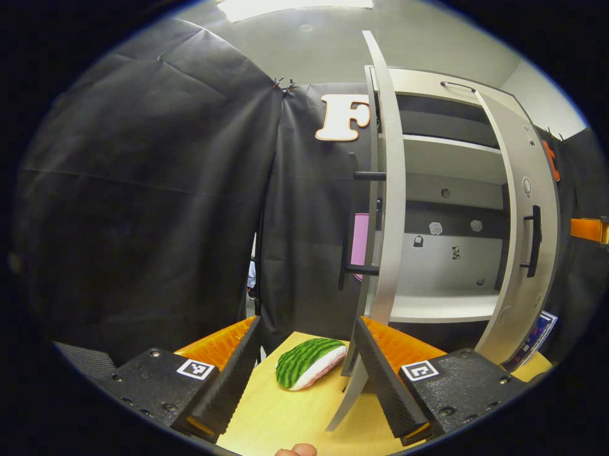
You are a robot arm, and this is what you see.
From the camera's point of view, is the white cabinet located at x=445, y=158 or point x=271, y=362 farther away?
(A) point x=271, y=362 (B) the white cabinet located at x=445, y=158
(A)
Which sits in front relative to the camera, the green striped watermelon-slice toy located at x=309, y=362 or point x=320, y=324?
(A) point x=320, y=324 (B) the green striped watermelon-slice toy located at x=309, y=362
(B)
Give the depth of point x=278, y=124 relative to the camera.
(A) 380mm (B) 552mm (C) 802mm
(C)
